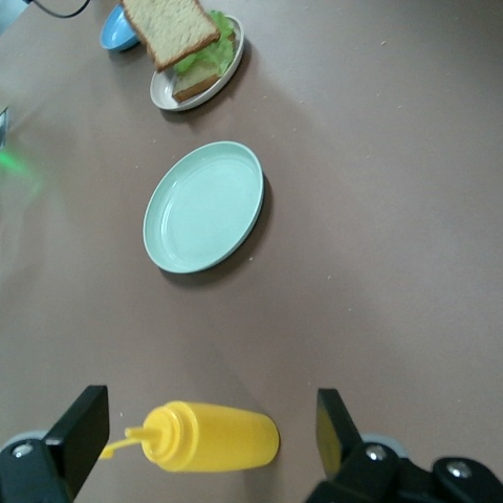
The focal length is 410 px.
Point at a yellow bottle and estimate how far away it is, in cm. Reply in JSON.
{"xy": [182, 435], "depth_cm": 29.2}
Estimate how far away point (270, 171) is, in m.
0.54
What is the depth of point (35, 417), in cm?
59.2
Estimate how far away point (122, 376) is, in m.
0.53
